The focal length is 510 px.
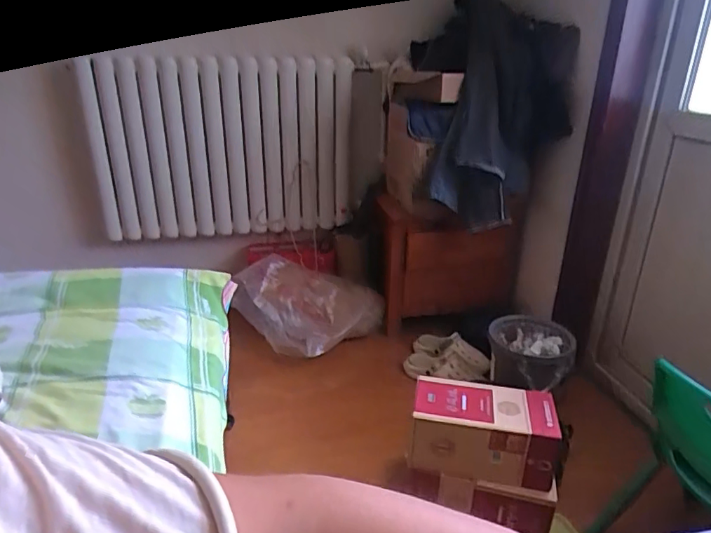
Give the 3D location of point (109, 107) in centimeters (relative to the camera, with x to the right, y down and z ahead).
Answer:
(-78.7, -50.7, 163.3)

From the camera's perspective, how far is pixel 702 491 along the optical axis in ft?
3.007

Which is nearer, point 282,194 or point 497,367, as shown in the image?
point 497,367

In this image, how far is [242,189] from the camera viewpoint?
1.845 metres

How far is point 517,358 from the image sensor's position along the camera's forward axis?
55.50 inches

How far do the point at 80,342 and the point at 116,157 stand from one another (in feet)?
2.956

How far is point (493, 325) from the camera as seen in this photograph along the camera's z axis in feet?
5.033

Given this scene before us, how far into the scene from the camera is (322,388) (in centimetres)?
170.7

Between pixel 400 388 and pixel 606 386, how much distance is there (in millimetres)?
623

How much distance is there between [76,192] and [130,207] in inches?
6.91

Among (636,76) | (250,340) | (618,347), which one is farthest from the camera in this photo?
(250,340)

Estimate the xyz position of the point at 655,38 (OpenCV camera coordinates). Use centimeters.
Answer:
(77.1, -58.7, 131.5)

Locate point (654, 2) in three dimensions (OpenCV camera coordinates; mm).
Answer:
(749, -661, 1281)

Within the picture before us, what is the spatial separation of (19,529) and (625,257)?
5.523 feet

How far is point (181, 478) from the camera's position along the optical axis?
23.7 centimetres

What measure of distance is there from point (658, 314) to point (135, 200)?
5.682ft

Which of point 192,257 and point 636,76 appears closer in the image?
point 636,76

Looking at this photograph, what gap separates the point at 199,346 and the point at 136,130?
92.9cm

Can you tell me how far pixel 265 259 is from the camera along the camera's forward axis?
5.918 ft

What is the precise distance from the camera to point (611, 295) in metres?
1.610

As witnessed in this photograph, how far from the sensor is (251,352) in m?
1.722

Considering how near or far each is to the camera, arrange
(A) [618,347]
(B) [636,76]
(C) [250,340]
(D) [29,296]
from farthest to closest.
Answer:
(C) [250,340] > (A) [618,347] > (B) [636,76] > (D) [29,296]

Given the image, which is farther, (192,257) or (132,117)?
(192,257)
